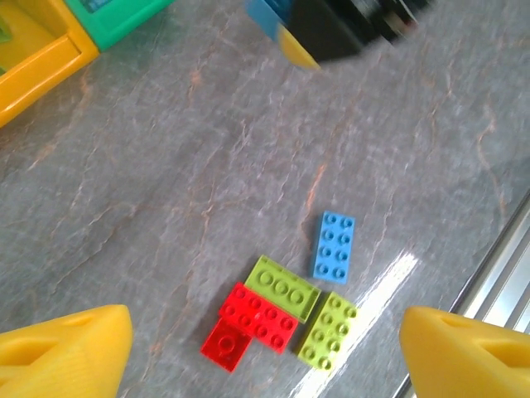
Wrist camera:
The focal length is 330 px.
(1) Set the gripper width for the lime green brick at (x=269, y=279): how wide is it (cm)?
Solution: Roughly 3.1 cm
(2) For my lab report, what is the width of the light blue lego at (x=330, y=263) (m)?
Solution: Roughly 0.034 m
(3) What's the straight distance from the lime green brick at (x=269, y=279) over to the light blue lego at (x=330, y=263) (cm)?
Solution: Roughly 5.8 cm
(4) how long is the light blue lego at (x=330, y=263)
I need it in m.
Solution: Roughly 0.063 m
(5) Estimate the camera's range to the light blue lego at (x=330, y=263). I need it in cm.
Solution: Roughly 29.9 cm
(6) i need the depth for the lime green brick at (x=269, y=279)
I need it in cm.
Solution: Roughly 29.8 cm
